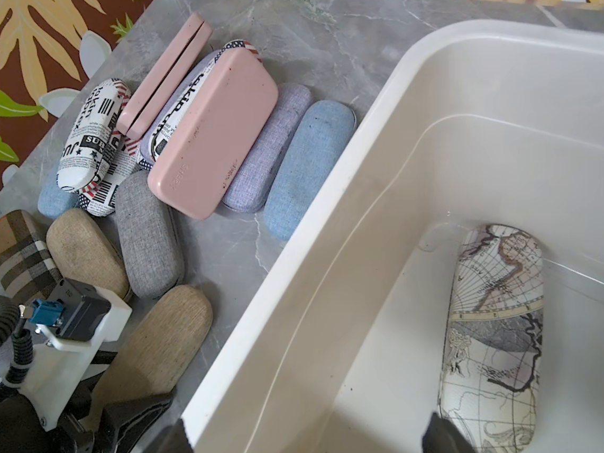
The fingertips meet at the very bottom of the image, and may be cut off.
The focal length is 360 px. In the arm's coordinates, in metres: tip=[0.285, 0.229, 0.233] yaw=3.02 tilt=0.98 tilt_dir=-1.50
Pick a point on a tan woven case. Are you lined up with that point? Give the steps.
Tan woven case: pixel (163, 337)
Where the gripper would land, going straight down: (371, 445)
Offset right in the picture ≈ -0.185 m
Offset up in the picture ≈ 0.084 m
Picture right, in the arm's axes = (cos(yaw), sin(yaw)) = (cos(3.02), sin(3.02)) = (-0.993, 0.121)
Picture up, in the arm's axes = (-sin(yaw), cos(yaw)) = (-0.121, -0.993)
Move = offset right * picture right + offset up * picture up = -0.185 * (-0.993, 0.121) + 0.084 * (-0.121, -0.993) = (0.174, -0.106) m
New position = tip + move = (0.285, 0.229) + (0.174, -0.106) = (0.459, 0.123) m
Length of the move = sqrt(0.174^2 + (-0.106)^2) = 0.204 m
Lined up (within 0.02 m)? 0.204 >= 0.02, so no
